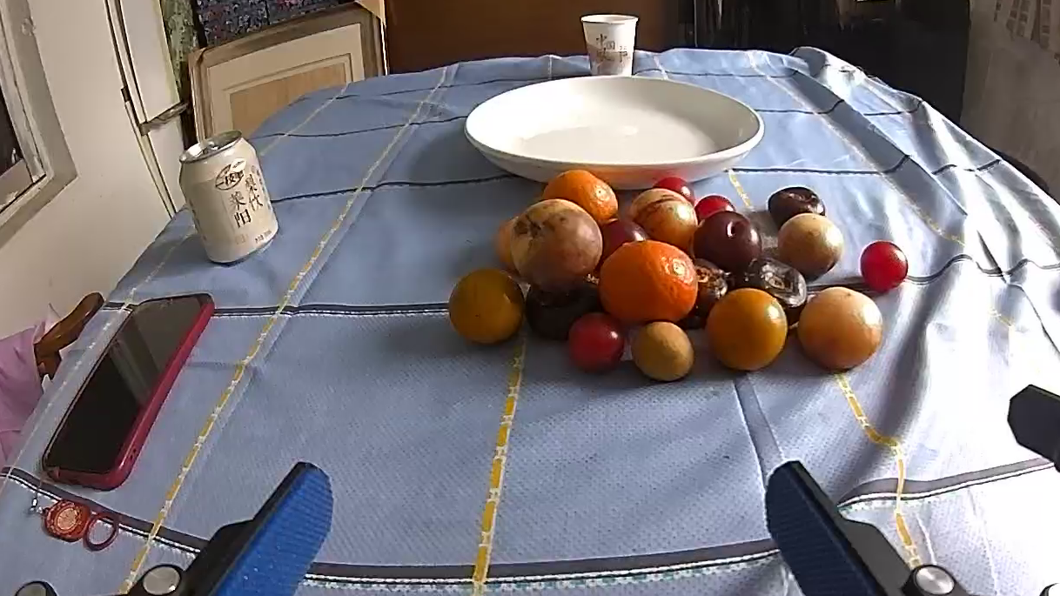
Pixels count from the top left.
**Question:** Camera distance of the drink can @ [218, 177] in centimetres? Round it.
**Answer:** 32 cm

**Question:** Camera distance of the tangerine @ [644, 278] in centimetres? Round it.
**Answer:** 24 cm

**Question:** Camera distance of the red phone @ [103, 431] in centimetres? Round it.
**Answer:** 22 cm

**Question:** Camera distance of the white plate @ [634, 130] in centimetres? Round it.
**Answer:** 48 cm

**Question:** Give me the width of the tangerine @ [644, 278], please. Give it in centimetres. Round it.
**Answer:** 4 cm

